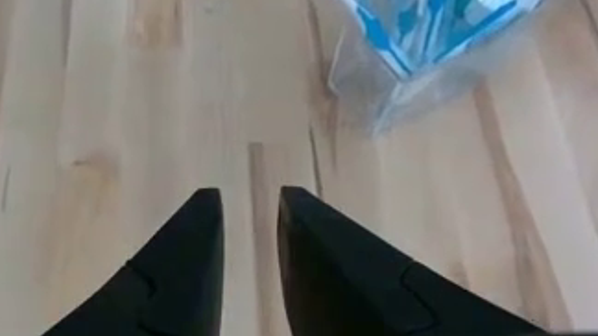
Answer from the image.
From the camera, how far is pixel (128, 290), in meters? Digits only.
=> 0.068
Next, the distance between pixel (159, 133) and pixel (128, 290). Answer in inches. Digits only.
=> 13.9
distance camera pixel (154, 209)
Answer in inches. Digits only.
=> 15.4
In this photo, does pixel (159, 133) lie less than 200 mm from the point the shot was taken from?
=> No.
